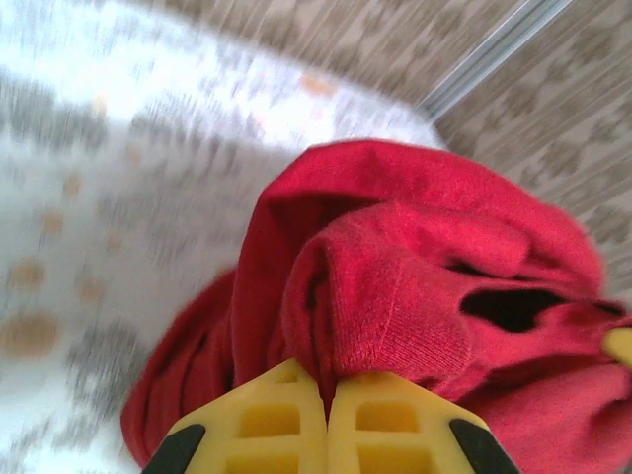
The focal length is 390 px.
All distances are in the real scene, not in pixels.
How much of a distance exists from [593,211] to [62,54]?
2.545 ft

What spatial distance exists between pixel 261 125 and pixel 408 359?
0.43 m

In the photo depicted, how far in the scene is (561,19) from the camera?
683 millimetres

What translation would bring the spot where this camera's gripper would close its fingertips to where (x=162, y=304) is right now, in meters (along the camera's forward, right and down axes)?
(0.192, -0.119, 0.016)

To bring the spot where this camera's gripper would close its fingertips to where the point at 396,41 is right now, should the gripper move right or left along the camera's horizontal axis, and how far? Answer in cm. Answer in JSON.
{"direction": "right", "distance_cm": 13.4}

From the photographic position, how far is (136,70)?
0.39m

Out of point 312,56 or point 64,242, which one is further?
point 312,56

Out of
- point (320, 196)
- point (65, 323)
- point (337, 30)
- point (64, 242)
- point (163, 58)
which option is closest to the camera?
point (320, 196)

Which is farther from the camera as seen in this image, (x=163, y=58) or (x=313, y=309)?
(x=163, y=58)

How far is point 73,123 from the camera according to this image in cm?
31.5

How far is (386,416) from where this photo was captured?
0.236ft

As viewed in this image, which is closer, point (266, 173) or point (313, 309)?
point (313, 309)

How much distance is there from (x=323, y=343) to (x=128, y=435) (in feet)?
0.69

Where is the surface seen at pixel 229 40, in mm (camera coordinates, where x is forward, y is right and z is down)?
(519, -122, -267)

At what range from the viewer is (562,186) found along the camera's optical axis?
0.69m

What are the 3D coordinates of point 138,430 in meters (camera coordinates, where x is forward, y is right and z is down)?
(0.225, -0.107, 0.113)

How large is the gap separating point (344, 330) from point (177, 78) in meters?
0.42

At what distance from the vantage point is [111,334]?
10.01 inches

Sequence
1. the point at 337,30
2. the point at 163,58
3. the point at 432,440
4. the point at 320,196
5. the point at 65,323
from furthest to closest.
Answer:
the point at 337,30
the point at 163,58
the point at 65,323
the point at 320,196
the point at 432,440

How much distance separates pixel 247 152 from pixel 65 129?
0.17m

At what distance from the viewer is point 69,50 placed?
349 millimetres

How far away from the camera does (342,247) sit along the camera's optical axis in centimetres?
8.7

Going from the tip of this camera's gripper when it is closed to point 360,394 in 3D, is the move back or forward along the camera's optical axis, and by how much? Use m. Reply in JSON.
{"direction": "back", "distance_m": 0.021}

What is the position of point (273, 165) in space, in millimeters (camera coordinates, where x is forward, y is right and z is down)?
(442, -53, -83)

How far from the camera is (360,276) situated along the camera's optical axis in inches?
3.28

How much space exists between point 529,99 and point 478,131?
0.362 ft

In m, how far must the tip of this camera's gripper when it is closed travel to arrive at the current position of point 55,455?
0.20
